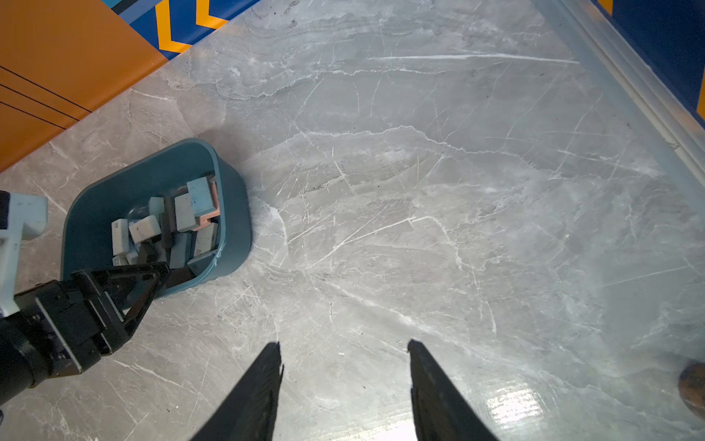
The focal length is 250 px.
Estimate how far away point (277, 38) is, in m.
0.38
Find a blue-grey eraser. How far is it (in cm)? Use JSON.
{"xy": [199, 189], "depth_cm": 31.5}
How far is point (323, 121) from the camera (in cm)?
33.1
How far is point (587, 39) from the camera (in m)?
0.27
